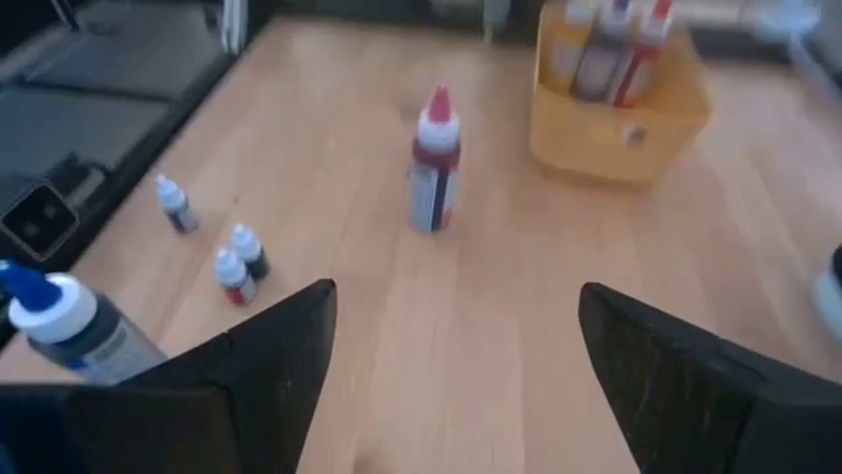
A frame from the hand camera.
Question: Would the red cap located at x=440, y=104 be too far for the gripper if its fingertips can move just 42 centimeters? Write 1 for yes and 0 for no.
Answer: 0

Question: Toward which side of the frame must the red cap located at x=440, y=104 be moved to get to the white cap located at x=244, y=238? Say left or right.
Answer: left

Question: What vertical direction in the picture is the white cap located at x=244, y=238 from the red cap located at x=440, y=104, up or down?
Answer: down

